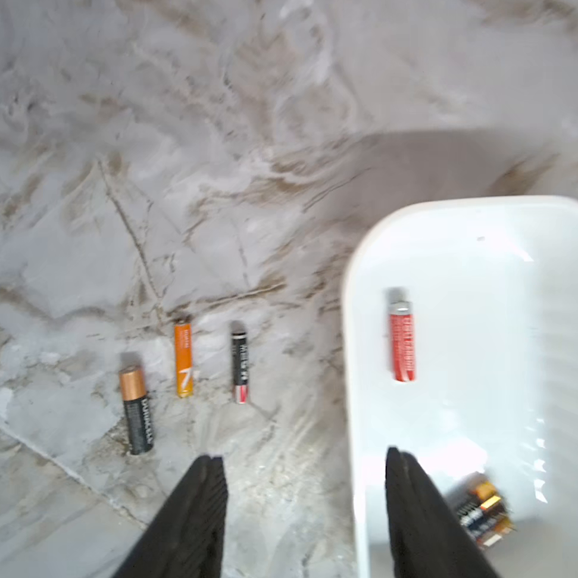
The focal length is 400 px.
The orange battery located at (182, 359), left of the hand or right of it? Tell me briefly.

From what I can see, left.

Would you say the black red-ended battery located at (239, 367) is less than 30 cm from the gripper's fingertips? Answer yes or no.

yes

What's the along-axis gap between the gripper tips and the orange battery located at (182, 359) (centimetres)? Tell me briefly.

Around 12.9 cm forward.

right of the claw: the black copper-topped battery located at (136, 411)? Answer yes or no.

no

